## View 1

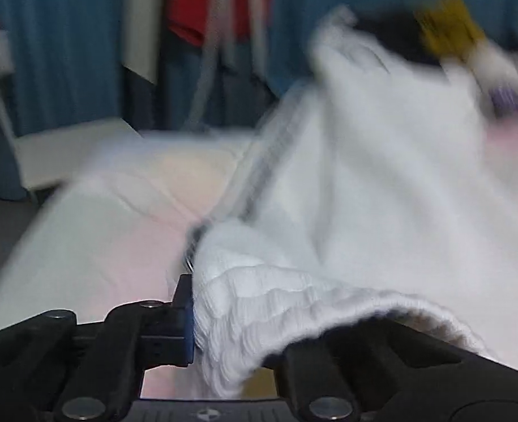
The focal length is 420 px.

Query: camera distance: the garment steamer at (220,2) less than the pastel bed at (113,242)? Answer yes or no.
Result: no
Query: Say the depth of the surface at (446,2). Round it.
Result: 4 feet
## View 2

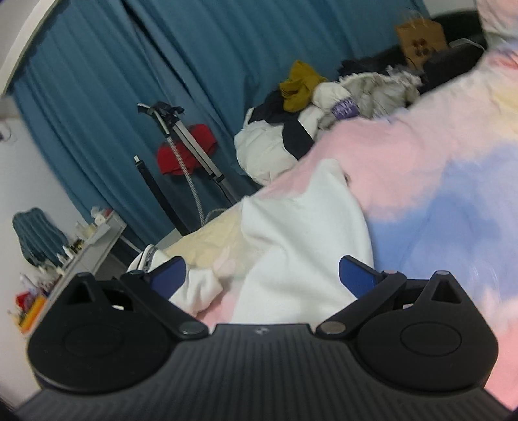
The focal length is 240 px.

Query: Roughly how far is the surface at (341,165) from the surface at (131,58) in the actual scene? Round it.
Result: 5 feet
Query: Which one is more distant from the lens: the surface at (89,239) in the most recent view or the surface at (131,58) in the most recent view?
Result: the surface at (89,239) in the most recent view
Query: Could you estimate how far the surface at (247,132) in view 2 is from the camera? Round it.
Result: 4 feet
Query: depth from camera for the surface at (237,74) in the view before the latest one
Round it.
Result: 5 feet
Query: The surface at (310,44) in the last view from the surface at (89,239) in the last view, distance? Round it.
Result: 7 feet
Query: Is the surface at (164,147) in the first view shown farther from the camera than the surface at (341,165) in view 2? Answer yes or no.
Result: yes
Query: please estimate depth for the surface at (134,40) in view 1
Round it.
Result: 4 feet
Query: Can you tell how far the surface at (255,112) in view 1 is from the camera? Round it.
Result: 5 feet
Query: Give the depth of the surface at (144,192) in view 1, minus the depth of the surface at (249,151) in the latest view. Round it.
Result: -2 feet
